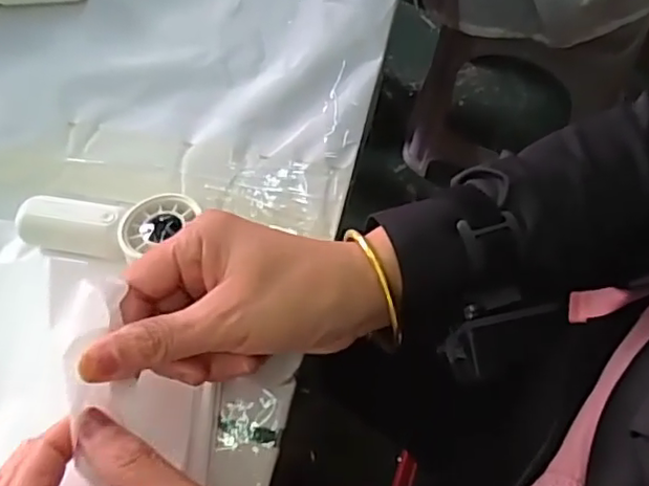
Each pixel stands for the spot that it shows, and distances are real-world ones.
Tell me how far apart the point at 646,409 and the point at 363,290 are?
0.439 feet

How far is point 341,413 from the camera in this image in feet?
1.716

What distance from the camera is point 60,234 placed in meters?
0.378

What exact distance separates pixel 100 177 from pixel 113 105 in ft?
0.179

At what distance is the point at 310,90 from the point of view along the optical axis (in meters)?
0.435

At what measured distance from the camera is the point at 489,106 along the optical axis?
1299 millimetres

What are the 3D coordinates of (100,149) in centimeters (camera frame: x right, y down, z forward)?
(-14.6, -6.5, 42.4)

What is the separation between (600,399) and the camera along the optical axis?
1.151ft

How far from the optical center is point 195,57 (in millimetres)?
450

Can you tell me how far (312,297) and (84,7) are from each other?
31.6cm

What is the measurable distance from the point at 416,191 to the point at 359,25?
794mm

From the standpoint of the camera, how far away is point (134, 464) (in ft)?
0.947

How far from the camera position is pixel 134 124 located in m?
0.430

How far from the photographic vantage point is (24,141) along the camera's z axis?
1.406 ft

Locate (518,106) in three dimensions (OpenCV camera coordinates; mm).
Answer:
(418, -296, 1290)

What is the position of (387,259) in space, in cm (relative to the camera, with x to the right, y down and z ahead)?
(3.2, 0.6, 31.6)

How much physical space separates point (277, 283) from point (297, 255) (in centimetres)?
1.8
